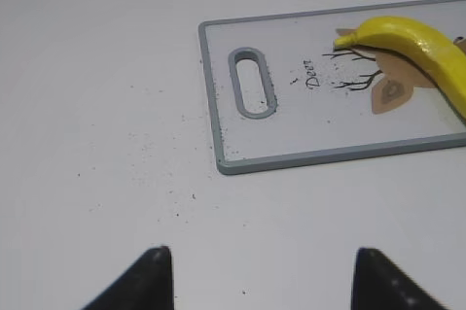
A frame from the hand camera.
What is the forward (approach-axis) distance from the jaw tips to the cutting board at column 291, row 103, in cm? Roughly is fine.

Around 36 centimetres forward.

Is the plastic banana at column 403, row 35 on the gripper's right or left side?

Right, that's it.

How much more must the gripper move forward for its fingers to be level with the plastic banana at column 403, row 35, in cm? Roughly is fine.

Estimated 41 centimetres.

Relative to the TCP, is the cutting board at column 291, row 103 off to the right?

yes

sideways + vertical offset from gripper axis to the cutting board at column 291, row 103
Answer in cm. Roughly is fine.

Move 3 centimetres right and 4 centimetres down.

